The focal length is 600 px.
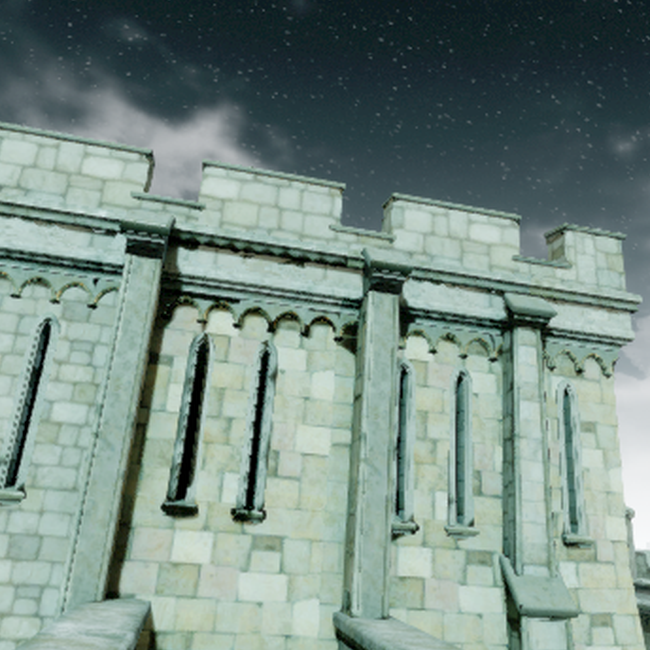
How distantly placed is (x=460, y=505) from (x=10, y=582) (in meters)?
6.34

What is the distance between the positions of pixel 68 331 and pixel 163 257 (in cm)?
173

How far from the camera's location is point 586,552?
9.43 metres

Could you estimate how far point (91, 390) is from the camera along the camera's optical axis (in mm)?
8658

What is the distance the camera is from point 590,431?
10.1 m

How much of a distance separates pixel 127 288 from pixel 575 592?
8073 millimetres

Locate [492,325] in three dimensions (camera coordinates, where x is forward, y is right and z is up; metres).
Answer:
(10.14, 2.82, -0.01)

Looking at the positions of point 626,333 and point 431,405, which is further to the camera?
point 626,333

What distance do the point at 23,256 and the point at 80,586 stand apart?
4.66m

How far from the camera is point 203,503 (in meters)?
8.53

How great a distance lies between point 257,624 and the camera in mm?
8129

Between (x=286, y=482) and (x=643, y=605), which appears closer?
(x=286, y=482)

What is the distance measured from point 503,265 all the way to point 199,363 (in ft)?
20.4

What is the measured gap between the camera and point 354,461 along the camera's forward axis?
29.1 ft

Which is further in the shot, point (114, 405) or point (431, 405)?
point (431, 405)

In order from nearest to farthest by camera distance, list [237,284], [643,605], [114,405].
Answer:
[114,405] < [237,284] < [643,605]

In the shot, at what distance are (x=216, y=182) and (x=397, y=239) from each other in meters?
3.14

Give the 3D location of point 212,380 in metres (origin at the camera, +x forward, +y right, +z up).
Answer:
(9.08, -1.68, -0.83)

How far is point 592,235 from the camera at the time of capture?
1105cm

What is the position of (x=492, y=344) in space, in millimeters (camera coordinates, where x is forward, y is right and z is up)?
(10138, 2820, -332)

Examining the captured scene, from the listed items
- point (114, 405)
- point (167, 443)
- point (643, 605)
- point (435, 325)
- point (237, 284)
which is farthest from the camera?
point (643, 605)

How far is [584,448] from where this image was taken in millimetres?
9962

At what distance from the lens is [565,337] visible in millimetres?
10389
